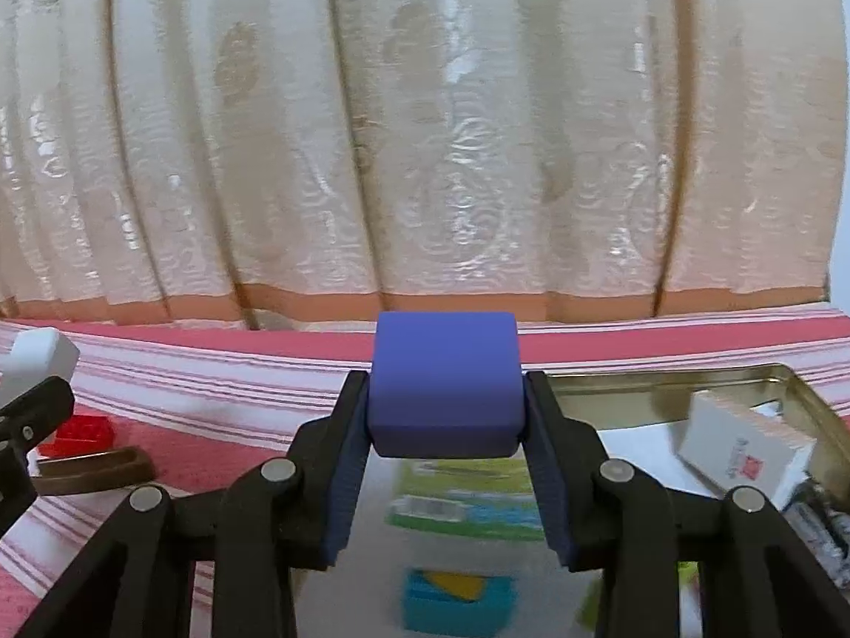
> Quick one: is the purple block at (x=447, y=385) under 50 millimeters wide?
yes
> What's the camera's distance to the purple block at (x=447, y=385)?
approx. 109 millimeters
